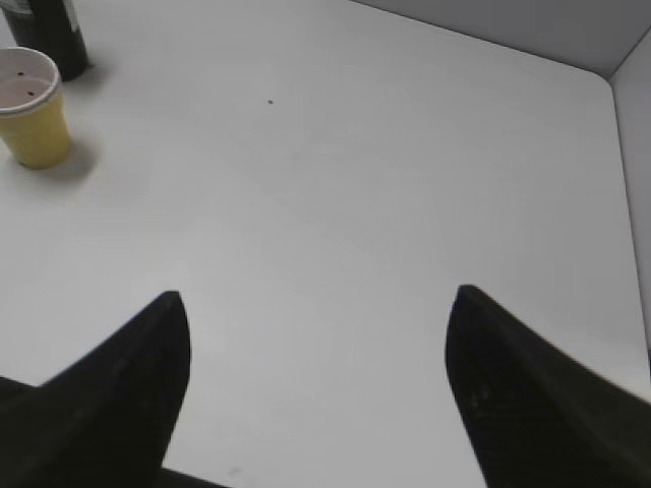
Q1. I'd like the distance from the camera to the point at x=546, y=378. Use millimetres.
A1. 81 millimetres, roughly.

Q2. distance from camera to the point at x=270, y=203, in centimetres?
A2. About 46 centimetres.

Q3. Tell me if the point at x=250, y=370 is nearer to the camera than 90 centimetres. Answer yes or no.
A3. Yes

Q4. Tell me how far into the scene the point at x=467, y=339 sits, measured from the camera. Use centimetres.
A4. Looks like 11 centimetres.

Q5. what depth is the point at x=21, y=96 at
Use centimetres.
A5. Somewhere near 43 centimetres.

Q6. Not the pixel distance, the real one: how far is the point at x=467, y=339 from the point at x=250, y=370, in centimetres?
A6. Around 30 centimetres.

